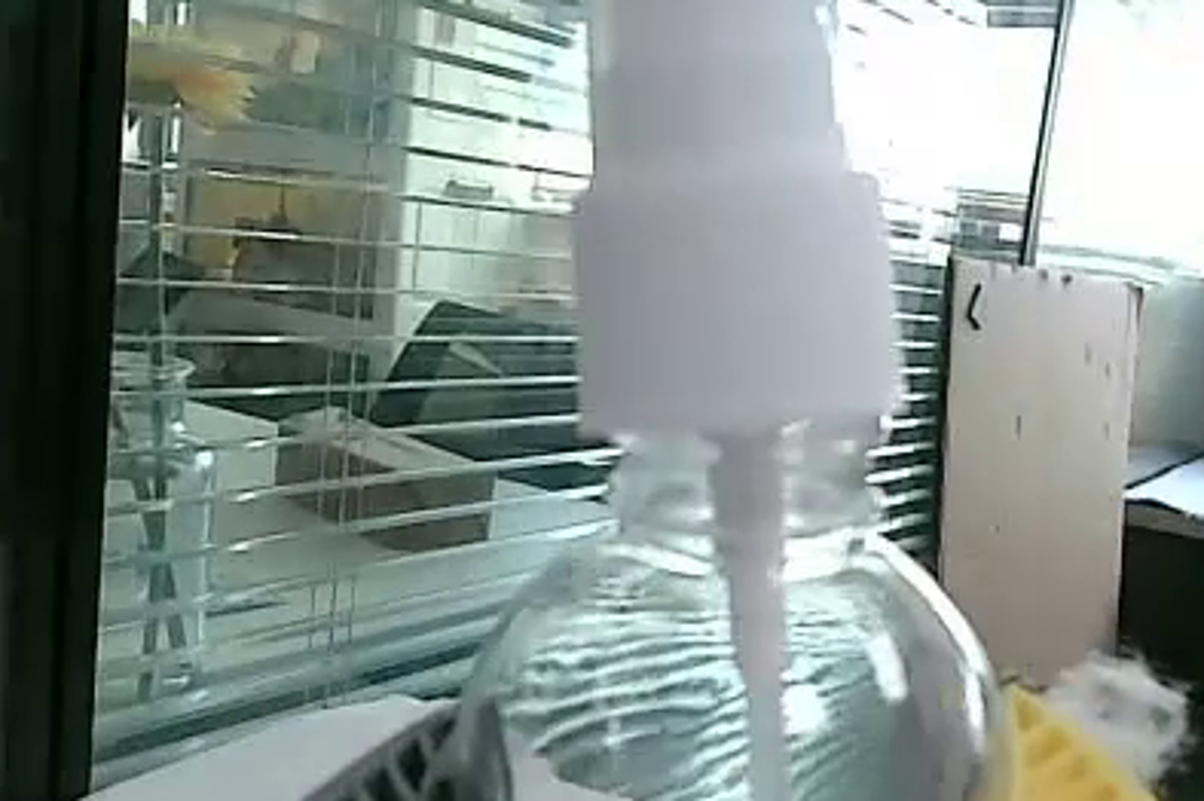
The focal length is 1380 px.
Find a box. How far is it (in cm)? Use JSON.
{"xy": [377, 472], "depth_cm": 74.1}
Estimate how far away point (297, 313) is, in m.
0.684
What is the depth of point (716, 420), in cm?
9.7
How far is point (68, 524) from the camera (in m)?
0.553
